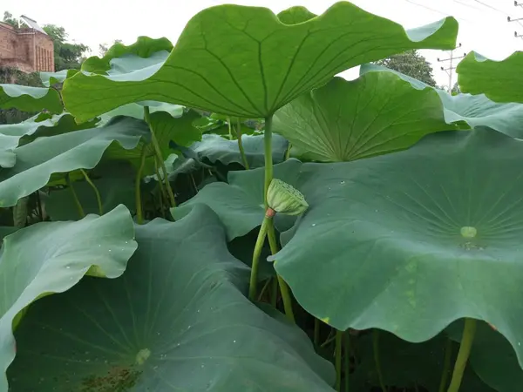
the lotus pod stalk located at (275, 205) depth from viewpoint: 1.60 m
the large lotus leaf located at (359, 118) depth estimate: 1.93 m
the lotus seed pod located at (285, 199) range from camera: 1.58 m
camera depth of the thin stalk located at (159, 157): 2.27 m
lens-to-spot at (412, 187) distance: 1.68 m
viewer distance to the spot at (361, 287): 1.45 m
the spot at (139, 300) distance from viewpoint: 1.65 m
depth to the spot at (93, 328): 1.61 m
